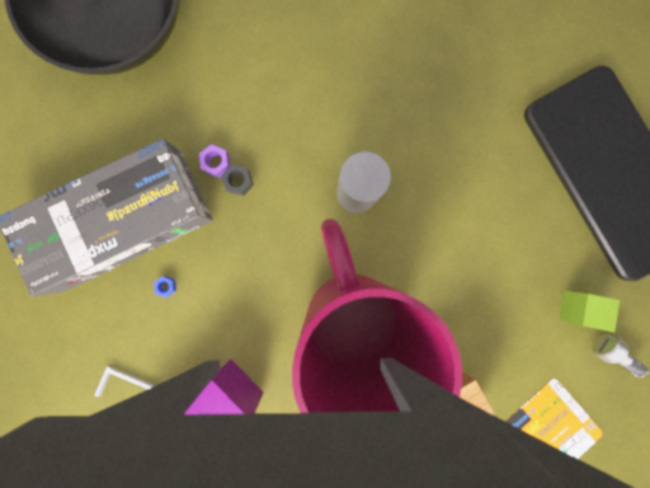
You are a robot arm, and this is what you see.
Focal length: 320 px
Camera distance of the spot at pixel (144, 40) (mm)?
243mm

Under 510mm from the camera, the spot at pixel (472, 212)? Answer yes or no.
Yes

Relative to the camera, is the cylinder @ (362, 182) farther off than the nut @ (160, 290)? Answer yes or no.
No

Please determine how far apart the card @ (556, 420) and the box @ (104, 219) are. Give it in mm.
349mm

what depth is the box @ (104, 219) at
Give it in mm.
213mm

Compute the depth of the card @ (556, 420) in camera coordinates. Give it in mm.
237mm

